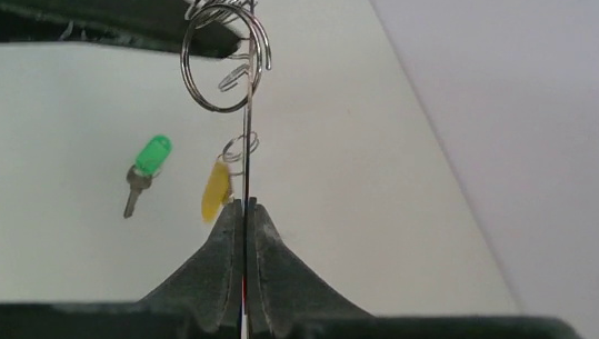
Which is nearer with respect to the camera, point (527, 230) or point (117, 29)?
point (117, 29)

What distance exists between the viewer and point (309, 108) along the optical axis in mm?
634

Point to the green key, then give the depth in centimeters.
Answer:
(147,166), 45.3 centimeters

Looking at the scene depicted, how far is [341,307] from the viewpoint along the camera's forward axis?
77 mm

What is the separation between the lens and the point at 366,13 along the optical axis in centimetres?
78.8

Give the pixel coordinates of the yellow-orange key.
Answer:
(217,192)

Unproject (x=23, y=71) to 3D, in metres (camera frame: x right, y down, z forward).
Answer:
(-0.248, -0.088, 0.405)

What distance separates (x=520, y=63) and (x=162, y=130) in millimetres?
509

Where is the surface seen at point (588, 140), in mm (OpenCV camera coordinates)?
(384, -39, 678)

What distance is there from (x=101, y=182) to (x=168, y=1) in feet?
1.09

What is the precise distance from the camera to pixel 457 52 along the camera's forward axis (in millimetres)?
750

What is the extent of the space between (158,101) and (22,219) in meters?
0.18

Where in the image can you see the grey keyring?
(248,103)

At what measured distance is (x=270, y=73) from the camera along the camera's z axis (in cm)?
60.8

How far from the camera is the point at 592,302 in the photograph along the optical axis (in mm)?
745

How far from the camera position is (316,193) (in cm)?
59.8

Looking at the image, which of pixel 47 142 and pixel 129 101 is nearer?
pixel 47 142

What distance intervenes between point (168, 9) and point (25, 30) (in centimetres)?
3.7

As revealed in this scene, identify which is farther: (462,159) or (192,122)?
(462,159)

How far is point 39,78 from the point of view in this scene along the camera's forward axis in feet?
1.35
